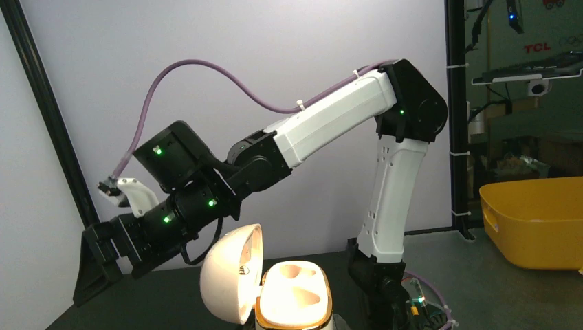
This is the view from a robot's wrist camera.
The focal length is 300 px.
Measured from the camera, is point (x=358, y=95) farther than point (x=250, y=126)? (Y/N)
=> N.
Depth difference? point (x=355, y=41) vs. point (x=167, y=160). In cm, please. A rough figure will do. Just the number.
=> 35
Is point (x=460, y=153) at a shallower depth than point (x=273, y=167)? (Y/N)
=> N.
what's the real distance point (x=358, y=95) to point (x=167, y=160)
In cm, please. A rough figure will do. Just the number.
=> 25
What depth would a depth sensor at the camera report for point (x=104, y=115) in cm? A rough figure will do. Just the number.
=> 76
